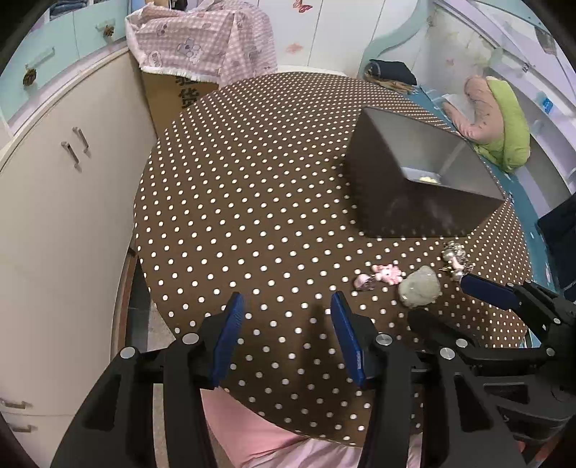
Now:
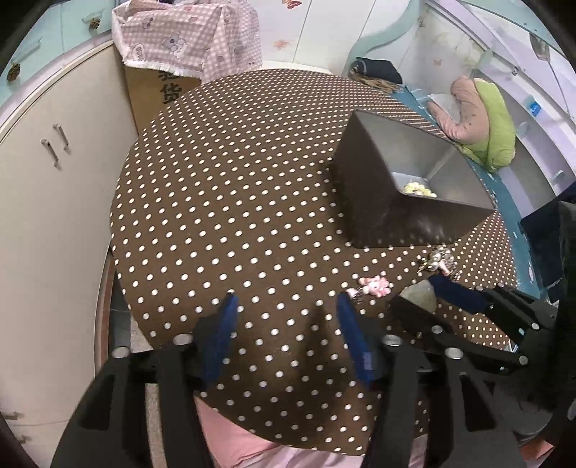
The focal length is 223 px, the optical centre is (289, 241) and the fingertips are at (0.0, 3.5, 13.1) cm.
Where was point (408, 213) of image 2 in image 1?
[417, 203]
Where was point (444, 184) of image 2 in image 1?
[455, 177]
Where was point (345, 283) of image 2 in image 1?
[358, 270]
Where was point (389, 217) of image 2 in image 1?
[399, 207]
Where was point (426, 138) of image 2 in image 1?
[436, 132]
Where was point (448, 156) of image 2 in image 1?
[458, 149]
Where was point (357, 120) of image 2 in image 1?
[366, 116]
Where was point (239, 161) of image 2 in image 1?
[258, 157]
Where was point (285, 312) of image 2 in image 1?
[301, 295]
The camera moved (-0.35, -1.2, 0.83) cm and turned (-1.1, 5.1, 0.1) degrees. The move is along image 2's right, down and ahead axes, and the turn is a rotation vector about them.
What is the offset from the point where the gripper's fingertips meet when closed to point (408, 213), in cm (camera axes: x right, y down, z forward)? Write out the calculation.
In image 1: (417, 203)
Lens distortion: too large to triangulate
Depth by eye: about 13.1 cm
Right of the camera: about 7.8 cm
Down from the camera: about -1.9 cm
From the fingertips = (right, down, depth) - fingertips = (7.8, -1.9, 13.1) - (0.0, 3.5, 13.1) = (7.8, -5.4, 0.0) cm
Is that point where the fingertips would close? no
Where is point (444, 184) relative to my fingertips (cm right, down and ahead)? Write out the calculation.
In image 1: (455, 177)
Lens distortion: too large to triangulate
Depth by eye: about 21.1 cm
Right of the camera: about 18.4 cm
Down from the camera: about -6.7 cm
From the fingertips = (right, down, depth) - fingertips = (18.4, -6.7, 21.1) - (0.0, 3.5, 13.1) = (18.4, -10.2, 8.0) cm
Is that point where the fingertips would close? no
